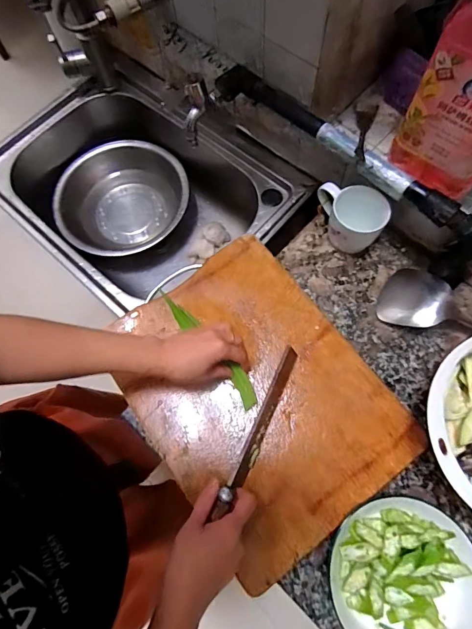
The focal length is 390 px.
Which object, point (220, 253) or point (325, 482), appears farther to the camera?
point (220, 253)

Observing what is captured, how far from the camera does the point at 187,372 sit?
45.9cm

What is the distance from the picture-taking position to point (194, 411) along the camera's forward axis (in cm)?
53.2

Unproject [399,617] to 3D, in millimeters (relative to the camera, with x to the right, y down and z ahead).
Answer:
(184, 341, 447)

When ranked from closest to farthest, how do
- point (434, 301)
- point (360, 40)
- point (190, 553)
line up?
point (190, 553)
point (360, 40)
point (434, 301)

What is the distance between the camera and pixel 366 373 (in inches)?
20.92

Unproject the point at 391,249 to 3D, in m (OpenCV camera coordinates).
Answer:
(0.245, -0.102, 0.603)

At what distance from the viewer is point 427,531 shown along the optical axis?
0.465 meters

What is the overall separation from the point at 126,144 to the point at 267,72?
391 mm

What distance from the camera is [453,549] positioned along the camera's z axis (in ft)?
1.510

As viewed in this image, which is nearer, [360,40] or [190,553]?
[190,553]

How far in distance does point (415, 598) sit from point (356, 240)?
0.446m

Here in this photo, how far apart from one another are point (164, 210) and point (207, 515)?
25.27 inches

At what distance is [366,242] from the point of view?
0.572 m

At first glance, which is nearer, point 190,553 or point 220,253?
point 190,553

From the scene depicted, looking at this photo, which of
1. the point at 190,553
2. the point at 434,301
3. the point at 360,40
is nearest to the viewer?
the point at 190,553

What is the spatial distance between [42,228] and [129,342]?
36.2 cm

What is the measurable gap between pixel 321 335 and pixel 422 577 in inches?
11.88

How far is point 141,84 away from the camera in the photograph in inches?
29.18

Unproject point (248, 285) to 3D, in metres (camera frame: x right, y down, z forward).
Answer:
(0.019, -0.044, 0.576)

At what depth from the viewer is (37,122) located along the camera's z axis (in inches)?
28.81

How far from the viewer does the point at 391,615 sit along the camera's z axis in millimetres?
454

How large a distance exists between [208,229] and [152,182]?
206 millimetres
